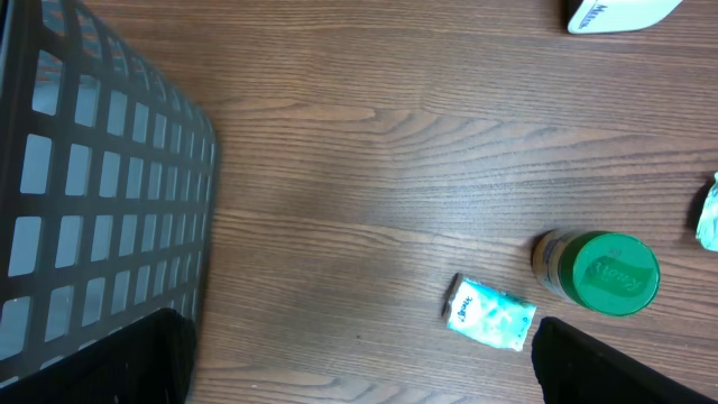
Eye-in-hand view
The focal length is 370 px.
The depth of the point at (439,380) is 14.7 inches.
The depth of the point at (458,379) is 14.6 inches.
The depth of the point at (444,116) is 14.9 inches.
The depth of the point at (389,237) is 15.0 inches.
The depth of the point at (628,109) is 14.4 inches.
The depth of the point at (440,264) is 14.8 inches.
